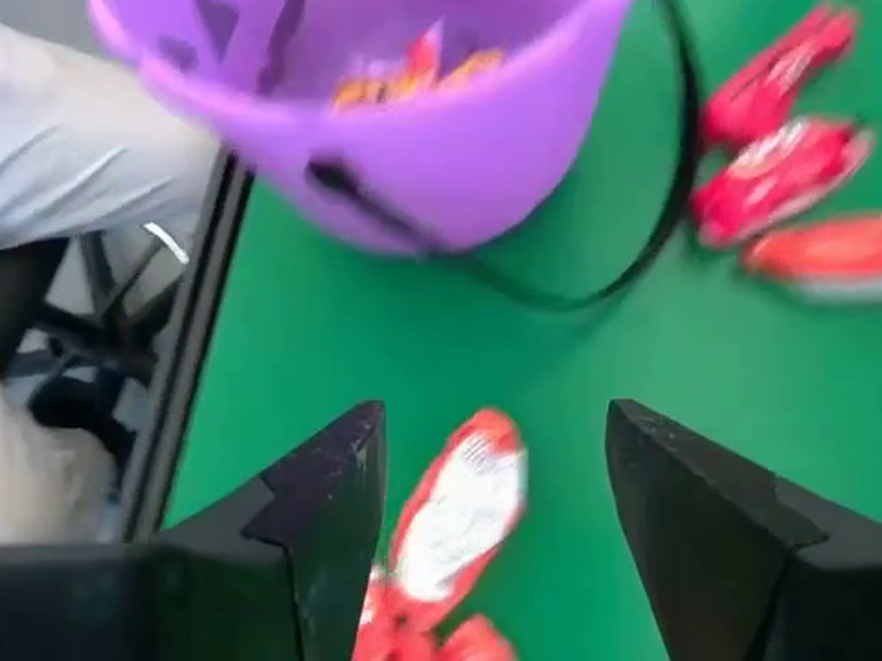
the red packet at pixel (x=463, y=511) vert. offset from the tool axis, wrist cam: Down by 91 mm.
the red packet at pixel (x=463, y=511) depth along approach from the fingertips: 95 mm.
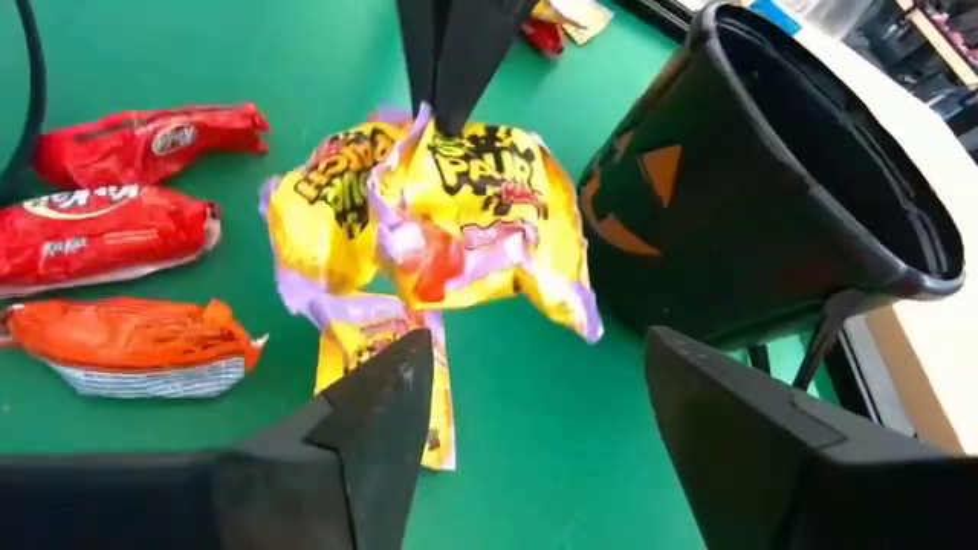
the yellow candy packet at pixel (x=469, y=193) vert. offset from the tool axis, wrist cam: Up by 30 mm.
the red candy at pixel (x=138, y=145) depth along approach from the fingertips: 101 mm.
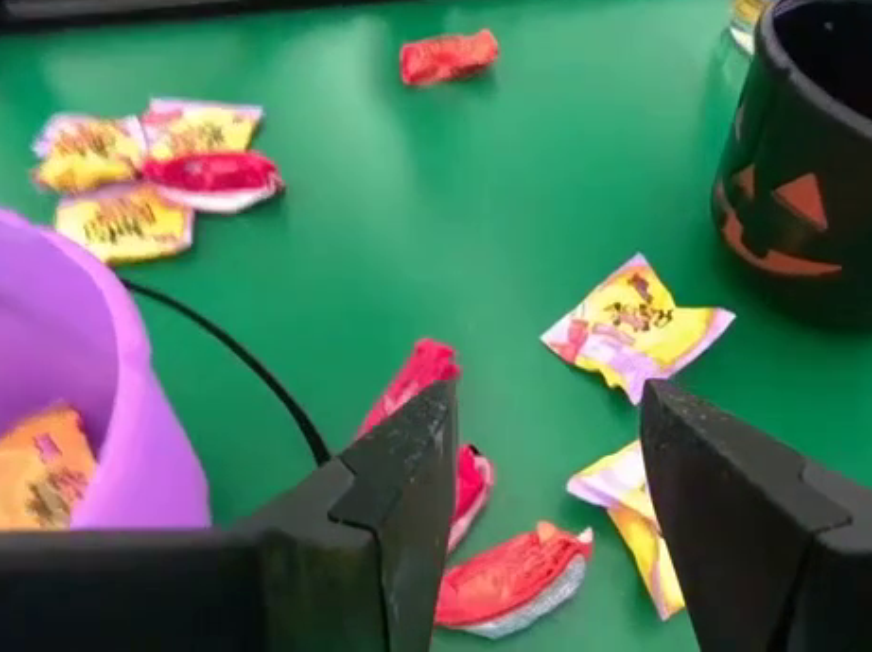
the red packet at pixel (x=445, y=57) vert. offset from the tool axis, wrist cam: Up by 71 mm.
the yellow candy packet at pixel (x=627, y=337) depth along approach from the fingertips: 202 mm.
